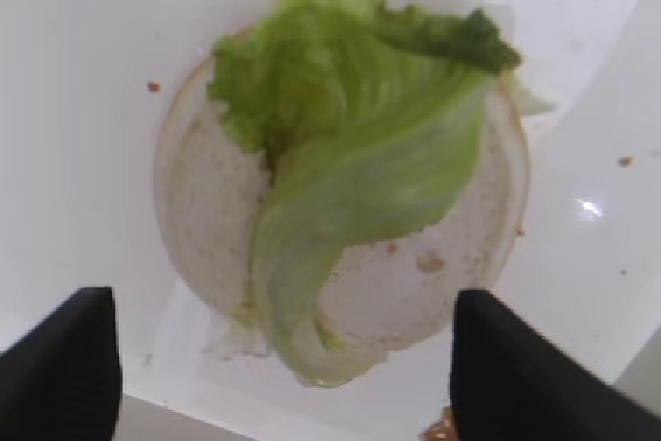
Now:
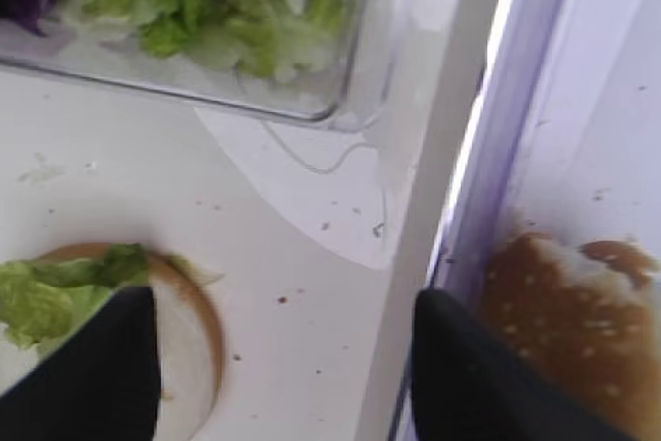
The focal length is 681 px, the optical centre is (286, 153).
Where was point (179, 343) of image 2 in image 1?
[479, 193]
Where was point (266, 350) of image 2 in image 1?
[563, 229]
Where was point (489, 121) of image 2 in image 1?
out of view
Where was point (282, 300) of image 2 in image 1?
[624, 162]
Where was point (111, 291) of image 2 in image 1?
[466, 83]
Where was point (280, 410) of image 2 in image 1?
[543, 314]
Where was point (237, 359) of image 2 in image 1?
[515, 233]
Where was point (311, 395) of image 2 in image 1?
[596, 301]
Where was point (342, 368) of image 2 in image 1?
[658, 274]
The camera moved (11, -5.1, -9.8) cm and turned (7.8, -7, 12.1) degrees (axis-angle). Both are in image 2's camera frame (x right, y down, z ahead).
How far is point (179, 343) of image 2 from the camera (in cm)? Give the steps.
Match in image 1: (479, 193)
Lens distortion: small
Without the rotation = (479, 193) rotated by (-7.8, 7, -12.1) degrees = (590, 237)
Disparity in x = 590 − 179 = 411 px
Pixels from centre = 590 − 286 = 304 px
Depth = (focal length × move right − pixels from centre × move ahead) ÷ disparity = (681 × 11 − 304 × (-9.8)) ÷ 411 = (7491 − (-2979.2)) ÷ 411 = 10470.2 ÷ 411 = 25.5 cm
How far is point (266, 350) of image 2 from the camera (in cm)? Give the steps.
Match in image 1: (563, 229)
Lens distortion: small
Without the rotation = (563, 229) rotated by (-7.8, 7, -12.1) degrees = (693, 257)
Disparity in x = 693 − 266 = 427 px
Pixels from centre = 693 − 286 = 407 px
Depth = (focal length × move right − pixels from centre × move ahead) ÷ disparity = (681 × 11 − 407 × (-9.8)) ÷ 427 = (7491 − (-3988.6)) ÷ 427 = 11479.6 ÷ 427 = 26.9 cm
